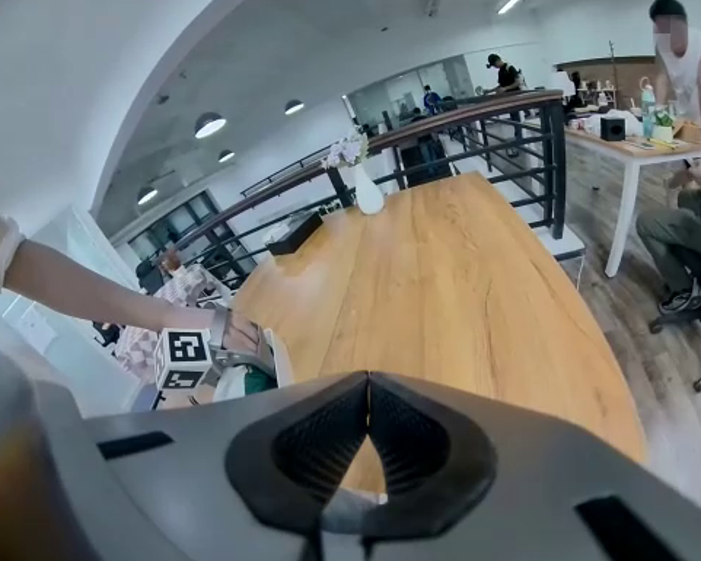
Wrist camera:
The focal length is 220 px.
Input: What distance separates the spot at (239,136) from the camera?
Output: Estimated at 529.2cm.
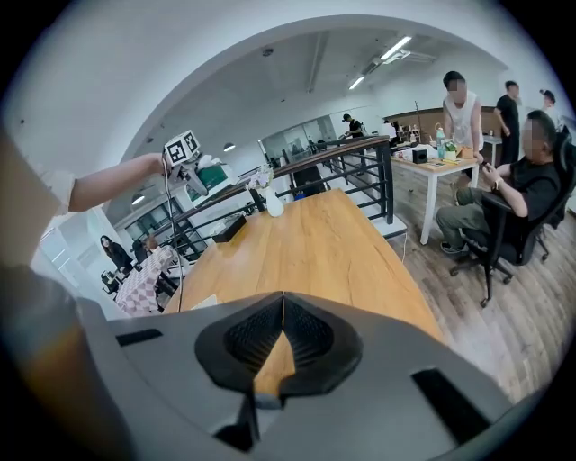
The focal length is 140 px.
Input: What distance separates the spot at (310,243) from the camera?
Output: Estimated at 54.0cm.
